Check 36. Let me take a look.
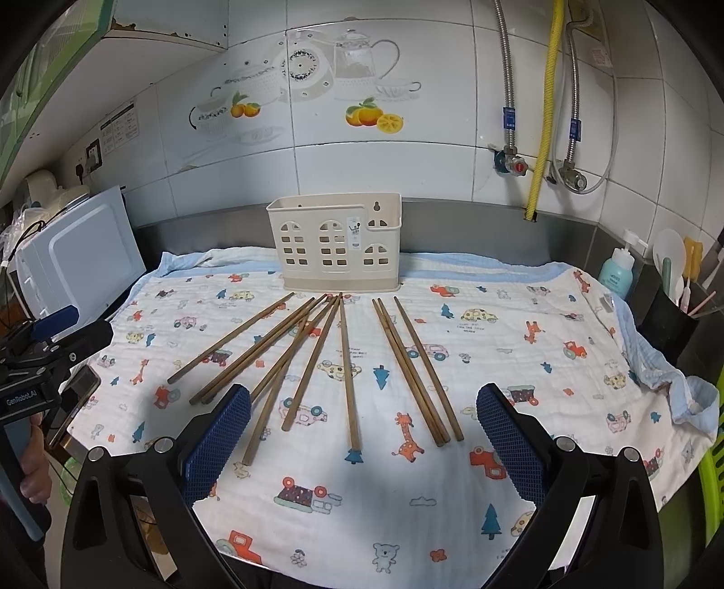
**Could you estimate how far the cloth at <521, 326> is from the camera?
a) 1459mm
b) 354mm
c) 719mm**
b

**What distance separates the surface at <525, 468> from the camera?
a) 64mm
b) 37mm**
a

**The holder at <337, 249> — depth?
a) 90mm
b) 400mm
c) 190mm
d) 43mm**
b

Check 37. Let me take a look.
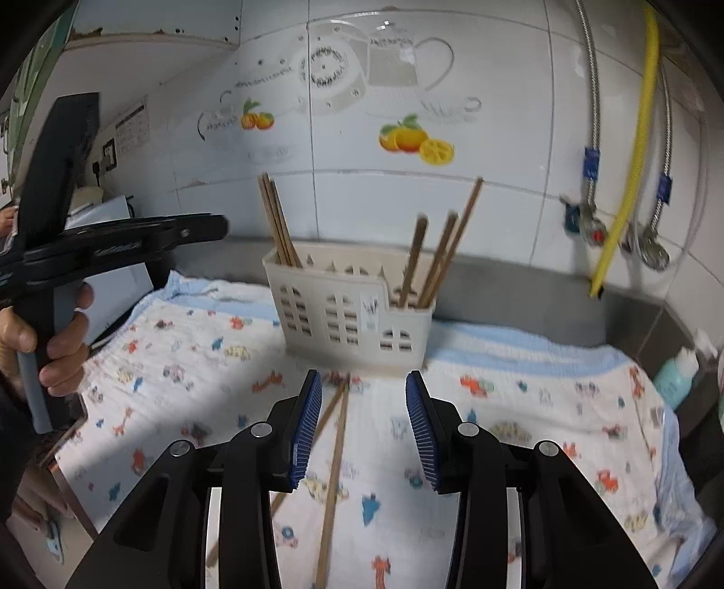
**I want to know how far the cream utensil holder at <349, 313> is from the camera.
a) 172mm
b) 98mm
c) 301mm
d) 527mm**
c

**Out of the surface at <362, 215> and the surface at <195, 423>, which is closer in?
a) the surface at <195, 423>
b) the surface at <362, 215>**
a

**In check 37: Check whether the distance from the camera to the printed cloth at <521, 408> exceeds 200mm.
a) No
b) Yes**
b

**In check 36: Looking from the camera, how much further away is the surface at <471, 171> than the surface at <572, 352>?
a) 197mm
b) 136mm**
b

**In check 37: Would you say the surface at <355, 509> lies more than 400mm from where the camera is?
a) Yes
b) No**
b

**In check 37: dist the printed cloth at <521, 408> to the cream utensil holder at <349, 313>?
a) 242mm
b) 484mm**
a

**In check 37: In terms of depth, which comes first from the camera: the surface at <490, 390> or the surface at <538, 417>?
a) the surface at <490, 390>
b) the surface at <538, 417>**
b

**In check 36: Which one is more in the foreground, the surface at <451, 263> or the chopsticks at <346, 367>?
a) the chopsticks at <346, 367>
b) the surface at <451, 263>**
a

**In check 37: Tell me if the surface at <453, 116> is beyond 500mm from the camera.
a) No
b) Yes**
a

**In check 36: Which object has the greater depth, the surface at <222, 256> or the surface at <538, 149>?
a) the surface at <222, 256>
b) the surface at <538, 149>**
a

